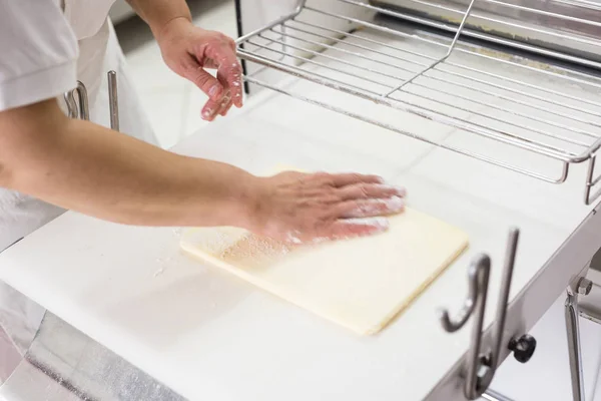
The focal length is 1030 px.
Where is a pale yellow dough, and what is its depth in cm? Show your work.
Location: (340, 267)
Opposite edges: (181, 247), (448, 265)
Size in pixels = sqrt((448 - 181)^2 + (265 - 247)^2) = 268 px
True size ≈ 32.0 cm
Distance from the camera = focal length * true size / size in pixels = 1030 * 32.0 / 268 = 123.0 cm
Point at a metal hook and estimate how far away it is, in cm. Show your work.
Location: (467, 303)
Opposite edges: (450, 332), (481, 257)
Size in pixels = sqrt((481 - 450)^2 + (332 - 257)^2) = 81 px
True size ≈ 8.3 cm
Distance from the camera = focal length * true size / size in pixels = 1030 * 8.3 / 81 = 105.5 cm
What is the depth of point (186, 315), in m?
1.196
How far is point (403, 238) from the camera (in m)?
1.264
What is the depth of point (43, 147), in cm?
108.4
